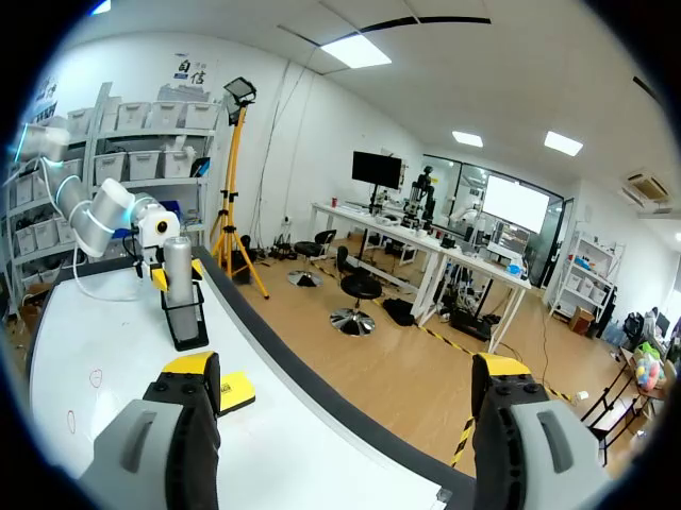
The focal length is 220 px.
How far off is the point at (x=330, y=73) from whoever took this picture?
2452 millimeters, roughly.
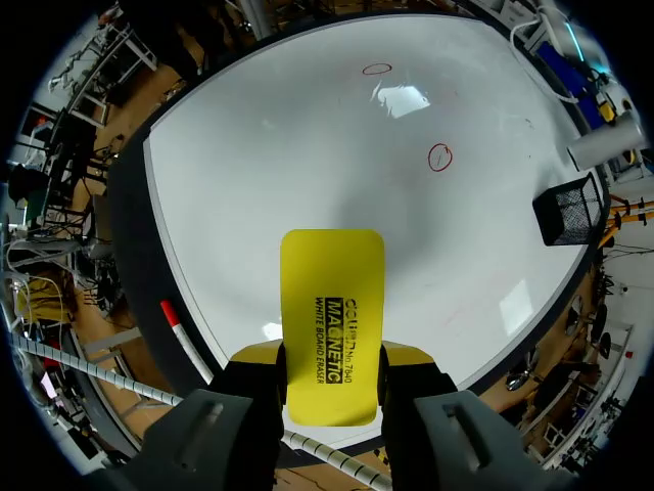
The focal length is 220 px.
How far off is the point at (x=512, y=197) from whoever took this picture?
201 millimeters, roughly.
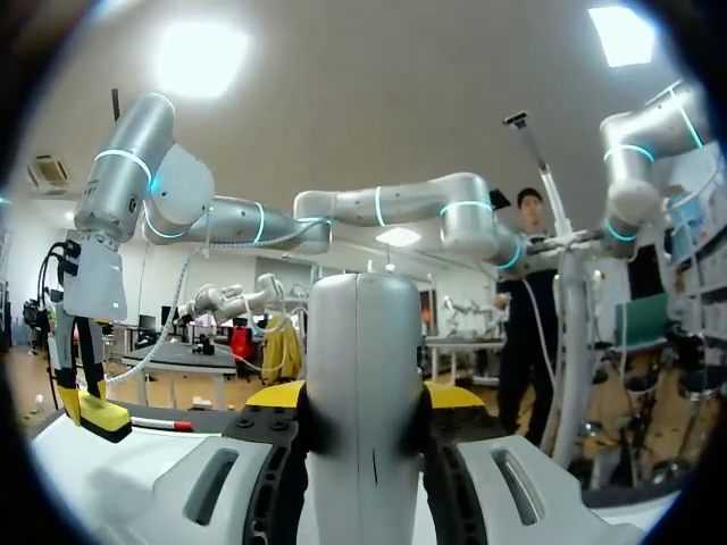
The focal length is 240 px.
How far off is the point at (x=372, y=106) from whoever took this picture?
1599 millimeters, roughly.
